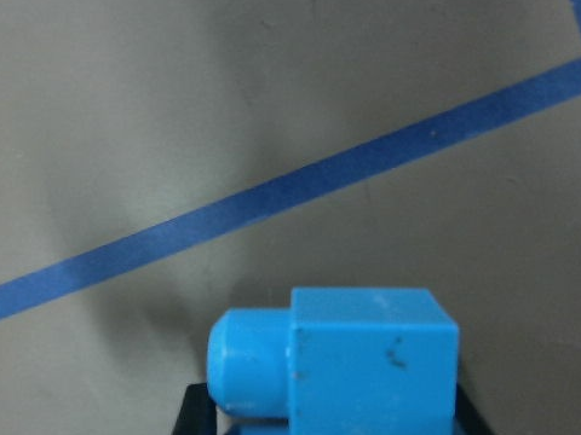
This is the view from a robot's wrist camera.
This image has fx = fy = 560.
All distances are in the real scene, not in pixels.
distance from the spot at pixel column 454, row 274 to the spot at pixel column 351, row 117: 6.0cm
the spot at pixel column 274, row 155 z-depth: 17.6cm
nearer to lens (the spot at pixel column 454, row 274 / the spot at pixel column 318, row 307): The spot at pixel column 318, row 307
